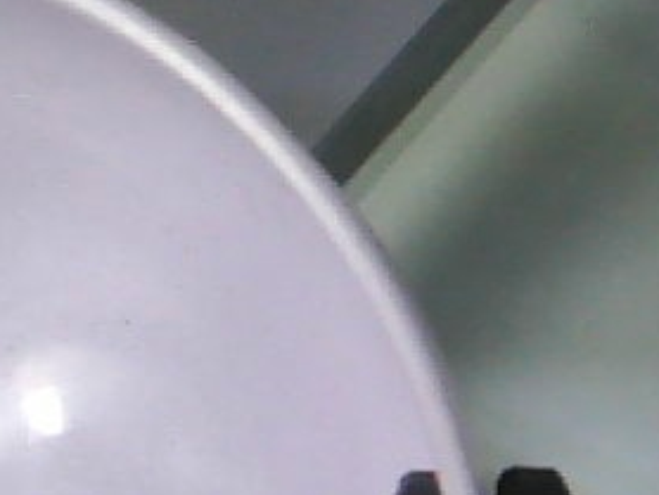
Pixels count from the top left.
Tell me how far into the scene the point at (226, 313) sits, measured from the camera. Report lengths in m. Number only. 0.15
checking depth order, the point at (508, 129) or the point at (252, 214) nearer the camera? point at (252, 214)
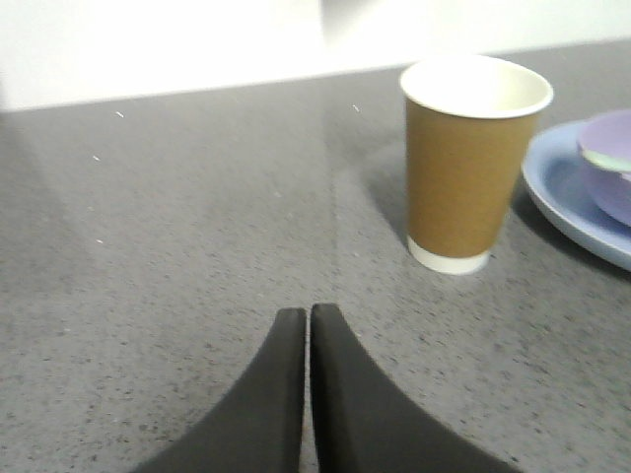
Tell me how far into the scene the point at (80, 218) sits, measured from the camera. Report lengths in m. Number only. 0.42
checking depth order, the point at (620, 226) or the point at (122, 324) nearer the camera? point at (122, 324)
